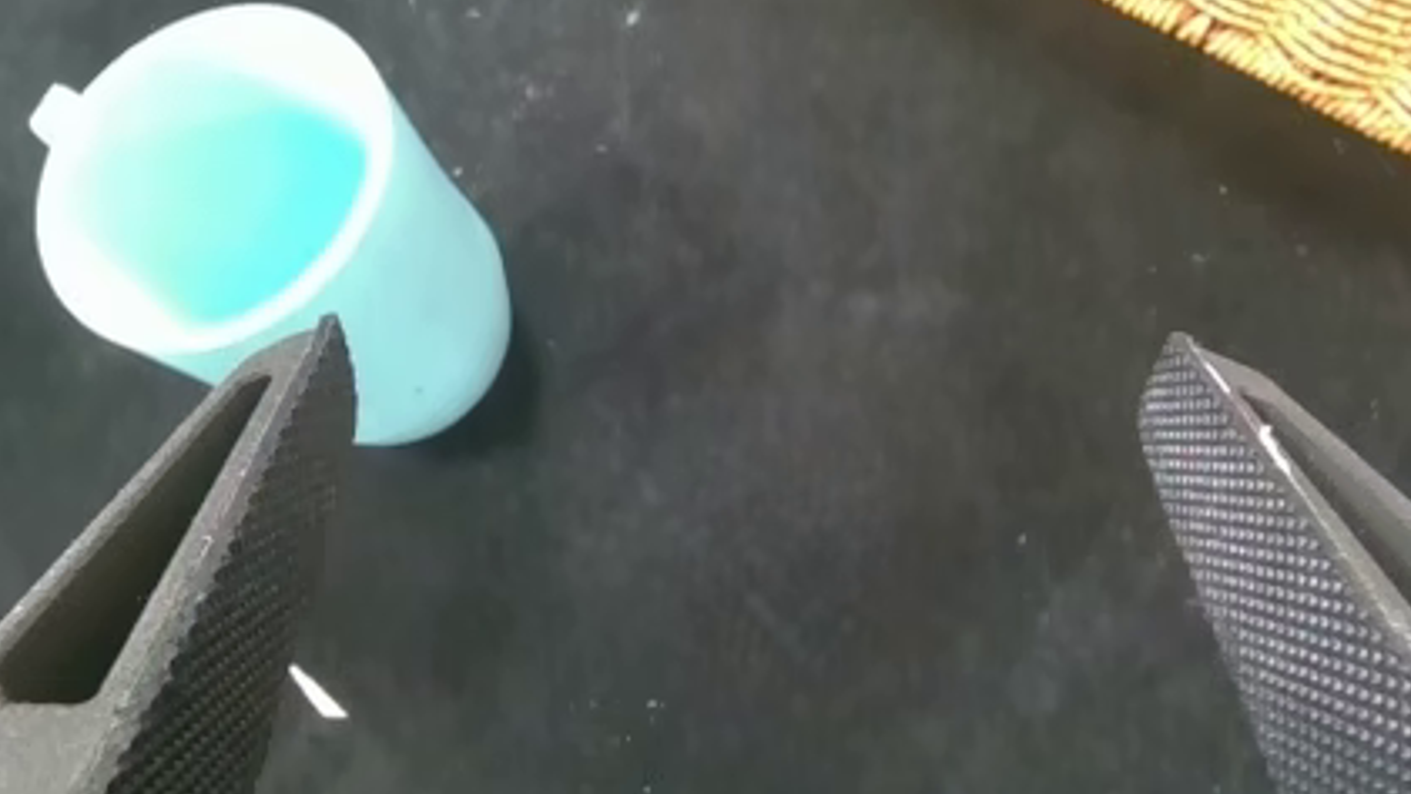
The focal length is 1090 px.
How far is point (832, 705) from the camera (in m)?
0.251
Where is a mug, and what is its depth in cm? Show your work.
Location: (256, 206)
Opposite edges: (124, 51), (403, 445)
Size in pixels = sqrt((403 - 124)**2 + (445 - 51)**2) = 483 px
Actual size ~ 10.9 cm
Depth = focal length * actual size / size in pixels = 1090 * 10.9 / 483 = 24.6 cm
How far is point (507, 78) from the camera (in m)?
0.323
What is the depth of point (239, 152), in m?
0.251
